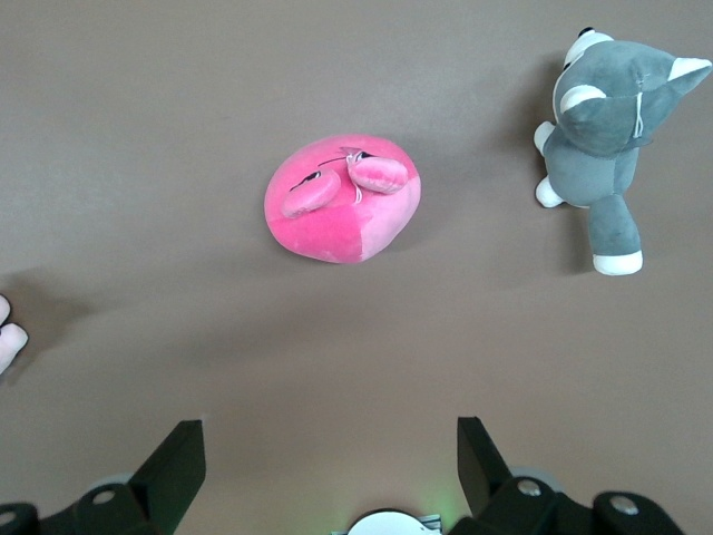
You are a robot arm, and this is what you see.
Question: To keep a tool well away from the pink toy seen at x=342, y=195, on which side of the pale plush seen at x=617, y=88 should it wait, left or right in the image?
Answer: Right

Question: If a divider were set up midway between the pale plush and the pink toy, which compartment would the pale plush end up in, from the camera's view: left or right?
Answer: Right

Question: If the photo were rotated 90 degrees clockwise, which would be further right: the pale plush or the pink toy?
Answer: The pale plush

